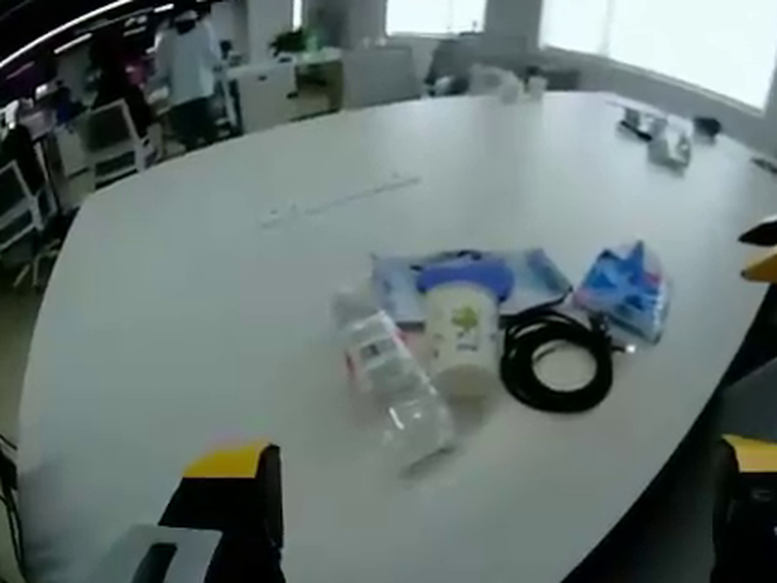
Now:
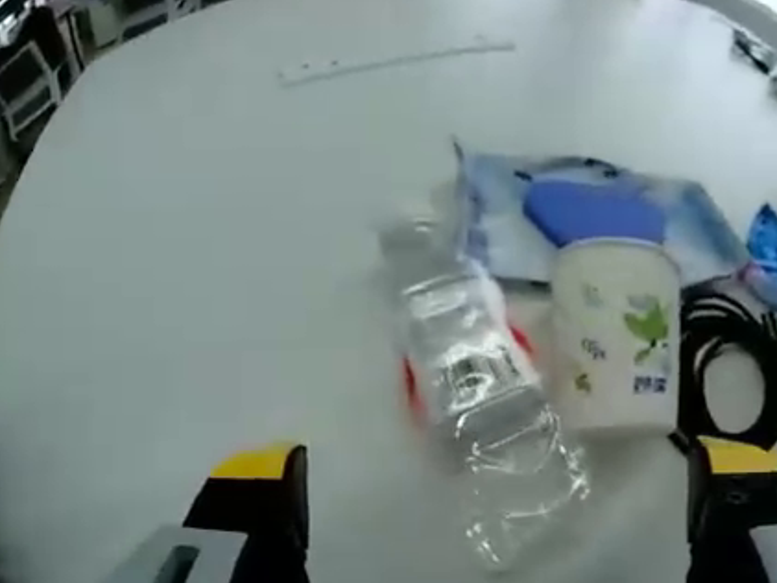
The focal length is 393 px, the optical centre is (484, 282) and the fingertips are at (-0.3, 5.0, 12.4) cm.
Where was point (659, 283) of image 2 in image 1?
[474, 299]
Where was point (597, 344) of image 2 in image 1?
[440, 334]
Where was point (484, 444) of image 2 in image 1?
[395, 407]
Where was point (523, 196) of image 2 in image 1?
[416, 280]
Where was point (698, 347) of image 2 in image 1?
[537, 346]
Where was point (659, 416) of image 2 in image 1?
[473, 361]
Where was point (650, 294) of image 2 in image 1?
[466, 305]
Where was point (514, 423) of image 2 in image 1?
[407, 390]
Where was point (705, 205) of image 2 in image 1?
[542, 260]
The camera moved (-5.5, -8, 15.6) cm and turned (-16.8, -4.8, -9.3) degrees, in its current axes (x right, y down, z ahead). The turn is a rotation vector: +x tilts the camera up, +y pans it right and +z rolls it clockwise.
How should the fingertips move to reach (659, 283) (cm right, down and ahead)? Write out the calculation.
Match in image 1: (474, 299)
Lens distortion: too large to triangulate
Depth by eye ≈ 16.5 cm
Right of the camera ≈ 7.9 cm
Down from the camera ≈ 0.0 cm
From the fingertips = (right, down, depth) - fingertips = (7.9, 0.0, 16.5) - (-0.3, 5.0, 12.4) = (8.2, -5.0, 4.1) cm
Between the fingers? no
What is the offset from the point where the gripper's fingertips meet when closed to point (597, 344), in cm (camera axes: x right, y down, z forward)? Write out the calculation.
Match in image 1: (440, 334)
Lens distortion: small
Without the rotation = (440, 334) rotated by (16.8, 4.8, 9.3) degrees = (475, 213)
Disparity in y = 213 - 344 = -131 px
Pixels from centre = 213 - 282 = -69 px
Depth = (focal length × move down - pixels from centre × move ahead) / disparity = (393 × (-8) - (-69) × 15.6) / (-131) = (-3144 - (-1076.4)) / (-131) = -2067.6 / (-131) = 15.8 cm
Right of the camera ≈ 4.7 cm
Down from the camera ≈ 2.5 cm
From the fingertips = (right, down, depth) - fingertips = (4.7, 2.5, 15.8) - (-0.3, 5.0, 12.4) = (5.0, -2.5, 3.4) cm
Between the fingers? no
